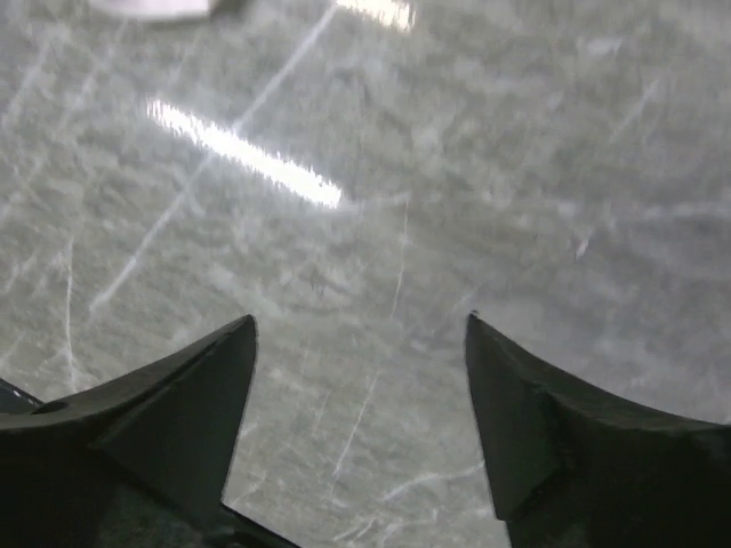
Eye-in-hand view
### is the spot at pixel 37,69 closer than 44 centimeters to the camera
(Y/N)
Y

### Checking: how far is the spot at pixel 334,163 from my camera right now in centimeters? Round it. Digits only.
22

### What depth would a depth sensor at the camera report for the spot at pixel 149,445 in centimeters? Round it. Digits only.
8

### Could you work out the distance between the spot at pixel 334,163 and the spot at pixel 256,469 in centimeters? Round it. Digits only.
22

